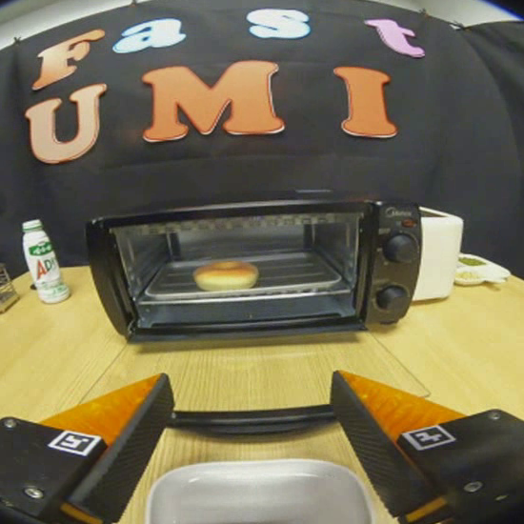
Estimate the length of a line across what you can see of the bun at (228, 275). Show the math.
Actual size ≈ 7.8 cm
Endpoints: (193, 275), (257, 275)
Size in the image = 257 - 193 = 64 px
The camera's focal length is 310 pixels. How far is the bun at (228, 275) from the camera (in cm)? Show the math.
Distance = focal length * actual size / size in the image = 310 * 7.8 / 64 = 37.8 cm
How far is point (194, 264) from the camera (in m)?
0.477
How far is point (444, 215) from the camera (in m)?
0.405
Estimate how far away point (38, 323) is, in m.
0.459
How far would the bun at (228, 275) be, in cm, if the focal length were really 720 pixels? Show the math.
Distance = focal length * actual size / size in the image = 720 * 7.8 / 64 = 87.8 cm
